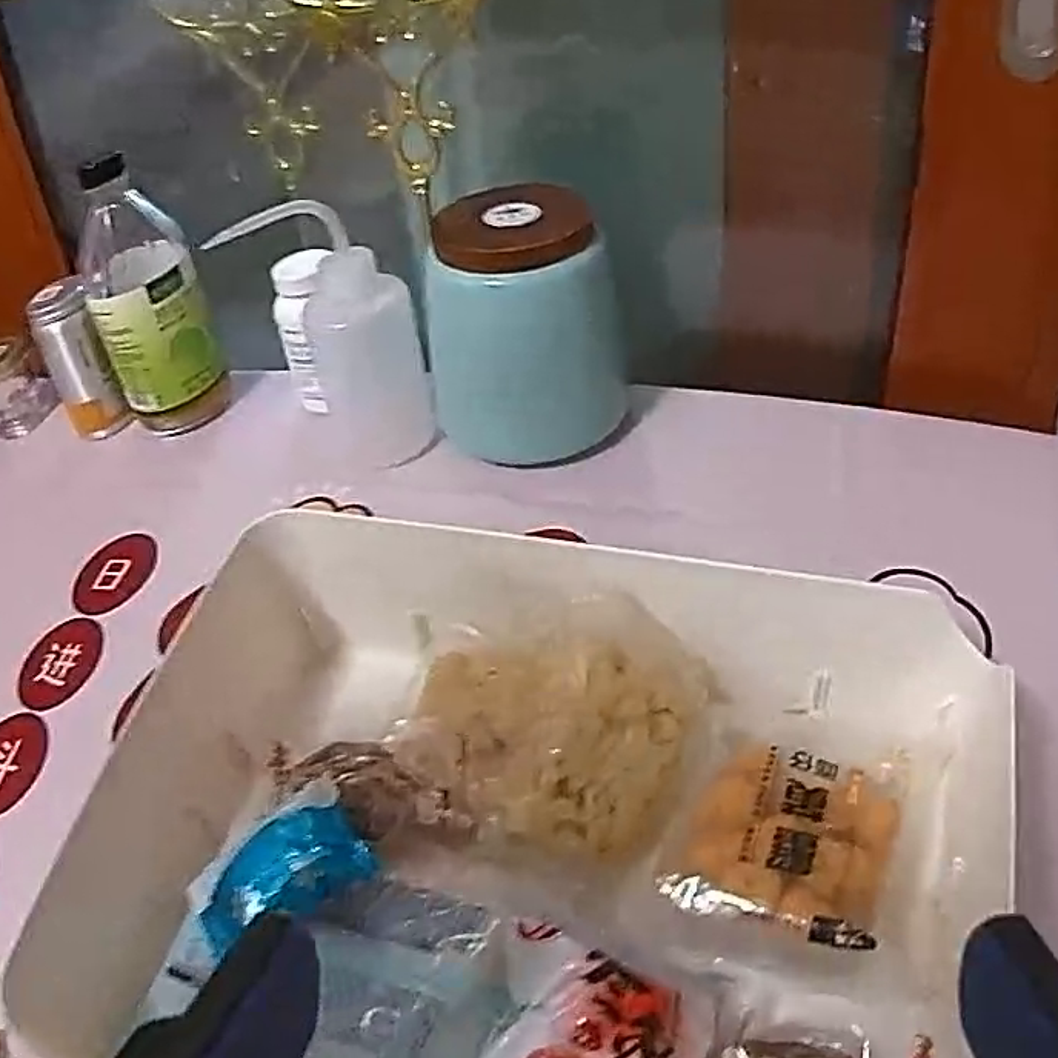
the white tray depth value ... 420 millimetres
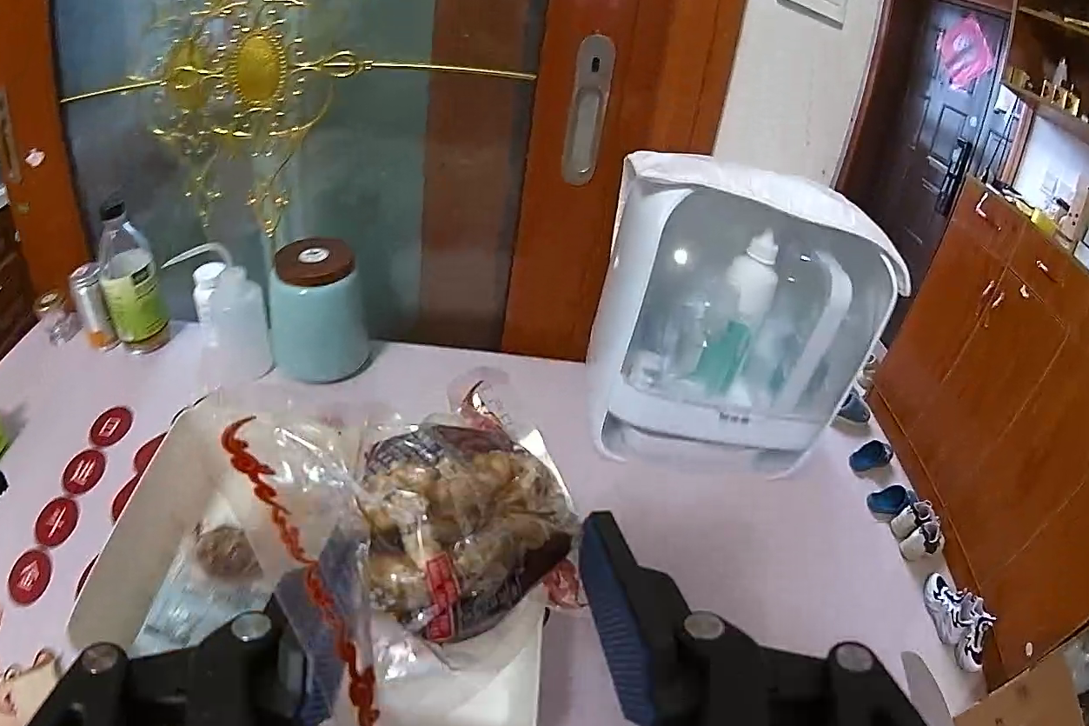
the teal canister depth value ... 511 millimetres
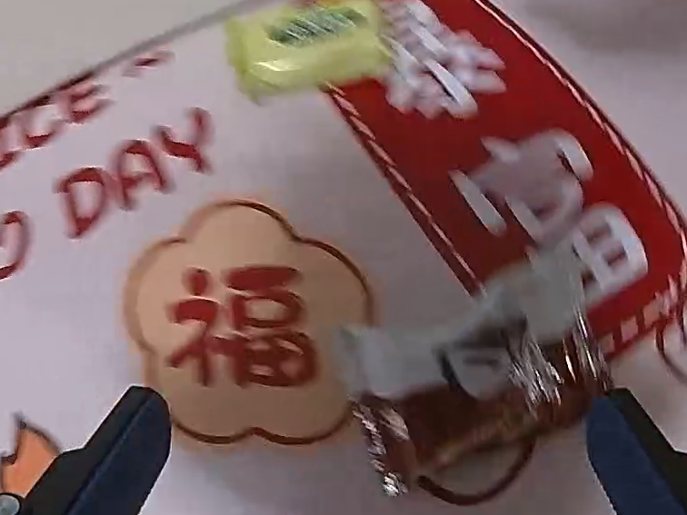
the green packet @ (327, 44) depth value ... 212 millimetres
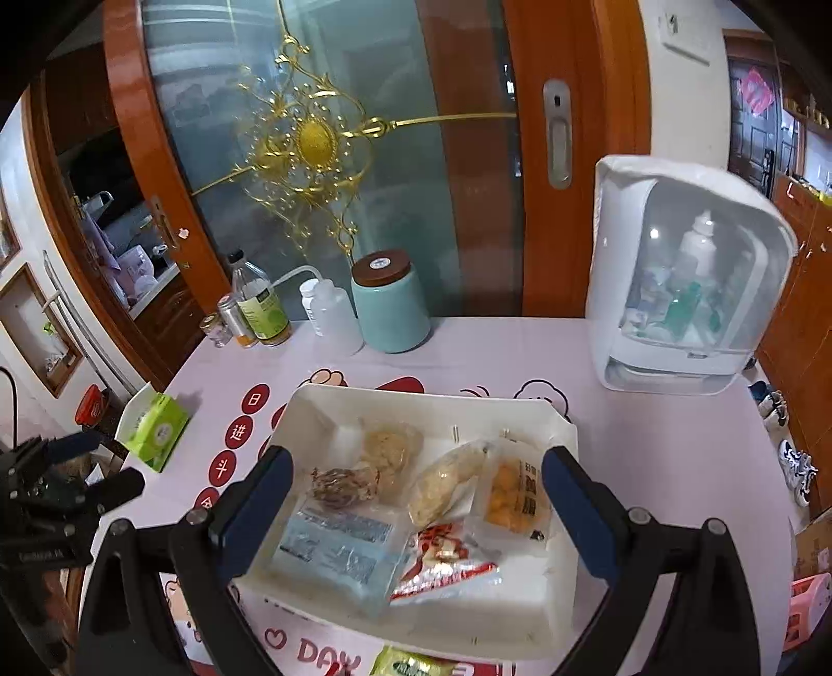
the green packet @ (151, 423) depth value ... 391 millimetres
